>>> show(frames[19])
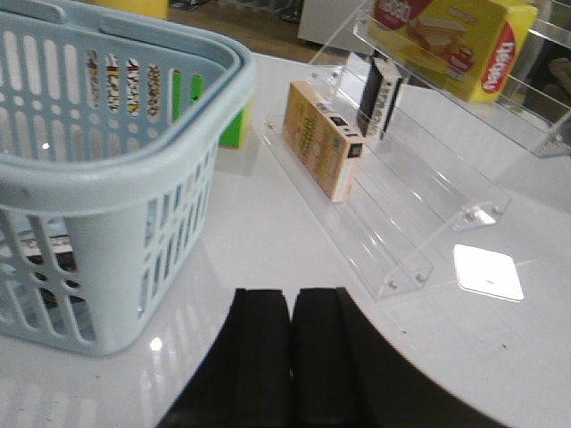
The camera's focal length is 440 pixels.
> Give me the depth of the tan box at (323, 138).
Approx. 503 mm.
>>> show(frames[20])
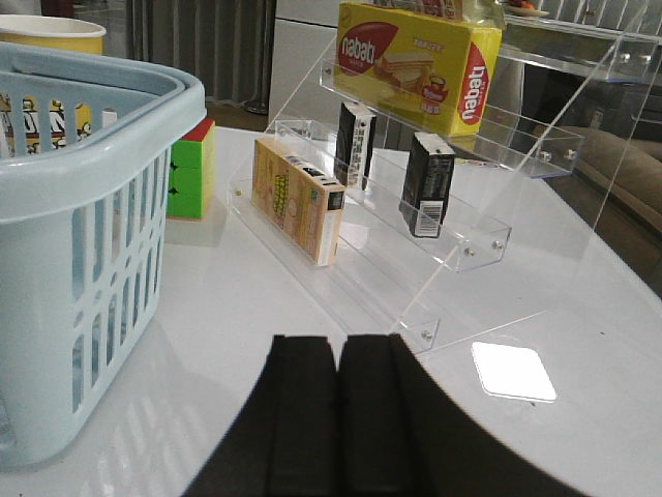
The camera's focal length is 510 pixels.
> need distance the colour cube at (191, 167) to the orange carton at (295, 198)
Approx. 117 mm.
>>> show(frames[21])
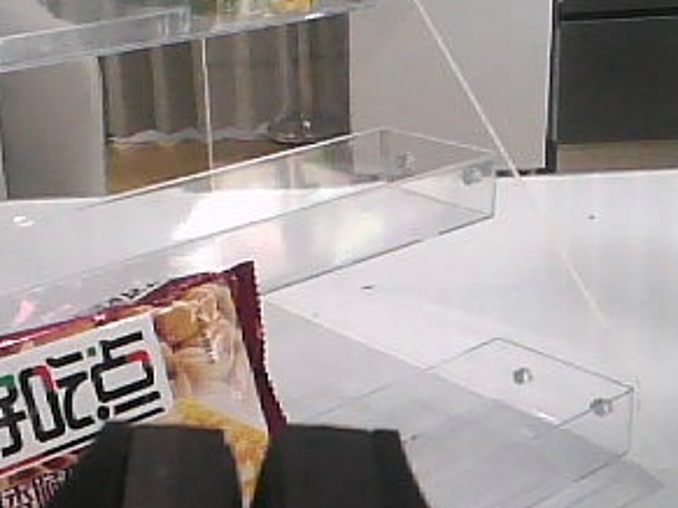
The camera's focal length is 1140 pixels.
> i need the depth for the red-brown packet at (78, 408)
Approx. 356 mm.
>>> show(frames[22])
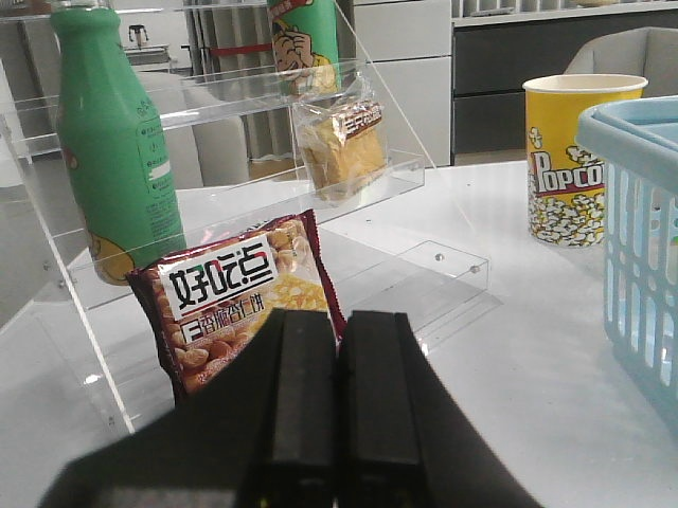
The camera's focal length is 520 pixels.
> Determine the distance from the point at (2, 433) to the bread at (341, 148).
Approx. 344 mm.
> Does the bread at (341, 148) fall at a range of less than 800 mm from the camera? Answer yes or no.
Yes.
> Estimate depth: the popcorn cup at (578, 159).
Approx. 543 mm.
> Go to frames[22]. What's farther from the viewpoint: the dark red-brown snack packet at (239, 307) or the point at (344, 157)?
The point at (344, 157).
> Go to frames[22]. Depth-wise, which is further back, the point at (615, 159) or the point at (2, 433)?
The point at (2, 433).
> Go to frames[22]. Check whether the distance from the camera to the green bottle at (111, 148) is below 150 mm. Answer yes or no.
No.
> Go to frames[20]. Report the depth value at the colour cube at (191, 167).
Approx. 534 mm.
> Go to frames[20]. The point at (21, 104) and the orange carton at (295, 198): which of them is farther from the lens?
The orange carton at (295, 198).
